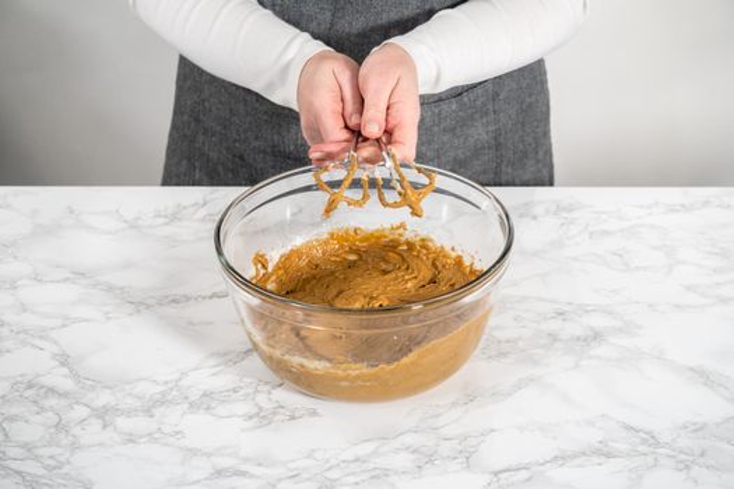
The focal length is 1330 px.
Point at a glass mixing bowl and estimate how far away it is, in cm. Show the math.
Location: (362, 333)
Edge pixels: (225, 280), (491, 291)
Span in pixels = sqrt((491 - 225)^2 + (291 - 280)^2) = 266 px
True span ≈ 23.4 cm
Distance = focal length * true span / span in pixels = 1330 * 23.4 / 266 = 117.0 cm
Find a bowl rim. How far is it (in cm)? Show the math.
Location: (379, 310)
Edge pixels: (217, 254), (508, 254)
Span in pixels = 508 - 217 = 291 px
True span ≈ 25.4 cm
Distance = focal length * true span / span in pixels = 1330 * 25.4 / 291 = 116.1 cm
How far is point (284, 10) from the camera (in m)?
1.569
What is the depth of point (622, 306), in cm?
130.9
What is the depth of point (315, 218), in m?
1.376
